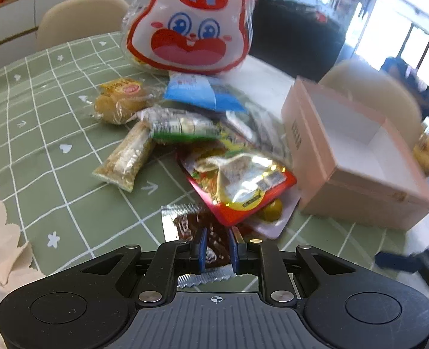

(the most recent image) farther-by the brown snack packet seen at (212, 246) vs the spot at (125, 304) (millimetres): 120
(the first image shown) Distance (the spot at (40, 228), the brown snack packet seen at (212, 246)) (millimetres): 151
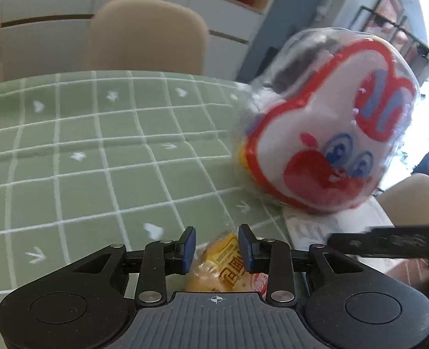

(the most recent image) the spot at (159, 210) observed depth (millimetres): 187
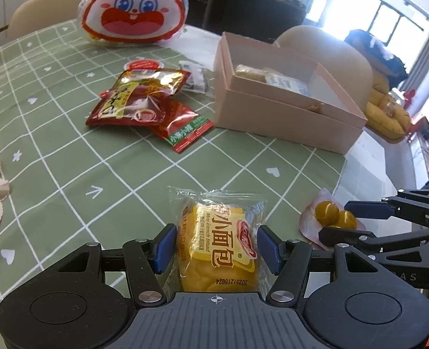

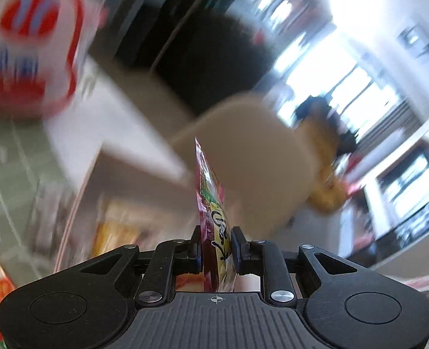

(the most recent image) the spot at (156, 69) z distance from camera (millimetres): 2192
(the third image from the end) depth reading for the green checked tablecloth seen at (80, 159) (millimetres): 186
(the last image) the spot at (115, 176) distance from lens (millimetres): 253
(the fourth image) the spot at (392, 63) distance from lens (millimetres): 2660
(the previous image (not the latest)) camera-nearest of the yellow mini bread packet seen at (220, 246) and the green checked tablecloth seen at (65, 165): yellow mini bread packet
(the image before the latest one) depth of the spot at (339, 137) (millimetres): 268
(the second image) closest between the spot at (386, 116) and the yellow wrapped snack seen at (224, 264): yellow wrapped snack seen at (224, 264)
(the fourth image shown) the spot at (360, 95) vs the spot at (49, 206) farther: spot at (360, 95)
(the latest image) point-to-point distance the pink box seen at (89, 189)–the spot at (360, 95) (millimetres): 4553
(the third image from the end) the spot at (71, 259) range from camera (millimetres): 128
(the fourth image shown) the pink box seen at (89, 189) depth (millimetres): 196
